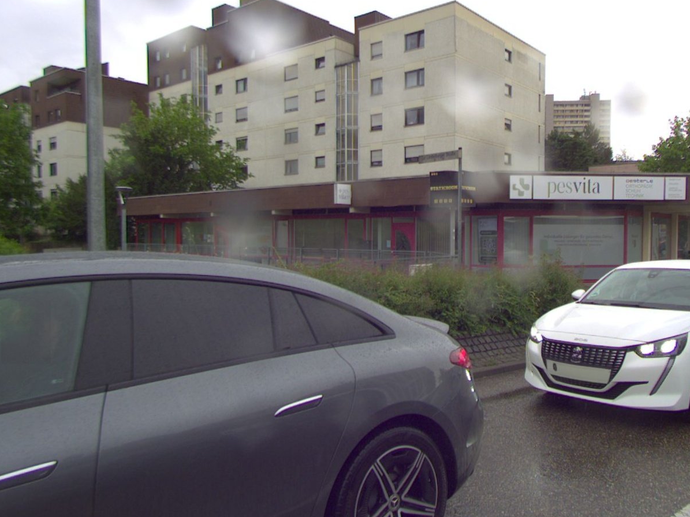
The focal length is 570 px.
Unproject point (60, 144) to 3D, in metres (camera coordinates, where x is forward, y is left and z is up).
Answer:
(62.17, 29.63, 11.49)

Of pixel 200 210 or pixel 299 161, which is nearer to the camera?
pixel 200 210

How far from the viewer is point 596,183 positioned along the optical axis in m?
19.8

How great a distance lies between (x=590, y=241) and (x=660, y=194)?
288cm

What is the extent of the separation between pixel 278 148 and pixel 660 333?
49730mm

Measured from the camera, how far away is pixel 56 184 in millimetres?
59725

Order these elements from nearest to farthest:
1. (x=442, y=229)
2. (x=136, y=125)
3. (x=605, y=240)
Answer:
(x=605, y=240)
(x=442, y=229)
(x=136, y=125)

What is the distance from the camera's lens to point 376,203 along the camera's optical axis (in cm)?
2363

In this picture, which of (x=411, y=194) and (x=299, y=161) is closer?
(x=411, y=194)

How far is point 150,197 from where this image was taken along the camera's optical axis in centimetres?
3568

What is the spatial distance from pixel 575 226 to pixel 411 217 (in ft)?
28.0

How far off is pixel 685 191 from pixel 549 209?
15.7 feet

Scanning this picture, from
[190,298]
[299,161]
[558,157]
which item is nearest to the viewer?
[190,298]

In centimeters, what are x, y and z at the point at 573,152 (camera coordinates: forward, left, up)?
(6479, -2660, 1193)

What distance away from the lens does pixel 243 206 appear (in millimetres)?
29594

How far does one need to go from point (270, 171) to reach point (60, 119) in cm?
2480

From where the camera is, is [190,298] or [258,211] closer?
[190,298]

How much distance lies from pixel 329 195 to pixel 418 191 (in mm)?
4860

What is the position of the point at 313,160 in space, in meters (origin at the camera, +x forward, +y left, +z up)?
(49.51, 2.63, 8.16)

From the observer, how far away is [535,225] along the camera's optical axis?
21.1 metres

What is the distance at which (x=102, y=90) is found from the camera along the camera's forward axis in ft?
19.9

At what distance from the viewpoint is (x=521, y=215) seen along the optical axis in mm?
21261

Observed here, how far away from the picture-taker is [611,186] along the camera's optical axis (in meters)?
19.9
